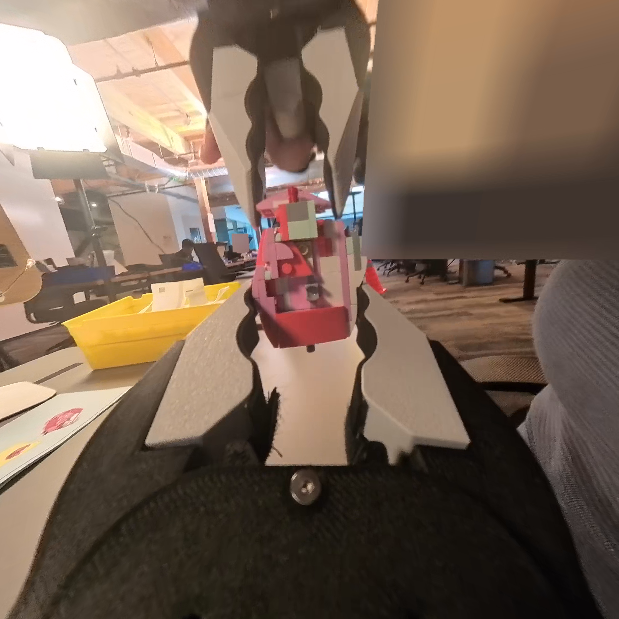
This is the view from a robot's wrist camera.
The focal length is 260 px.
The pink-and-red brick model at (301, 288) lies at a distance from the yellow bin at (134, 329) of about 474 millimeters.
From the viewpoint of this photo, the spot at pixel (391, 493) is 49 millimeters away.
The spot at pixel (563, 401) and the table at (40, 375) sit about 771 millimeters from each other.
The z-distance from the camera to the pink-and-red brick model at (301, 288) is 124 millimeters.
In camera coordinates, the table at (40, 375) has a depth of 507 millimeters.
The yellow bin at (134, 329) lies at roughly 474 millimeters from the camera.
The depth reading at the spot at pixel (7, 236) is 442 millimeters.
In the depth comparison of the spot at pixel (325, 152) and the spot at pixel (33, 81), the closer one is the spot at pixel (325, 152).
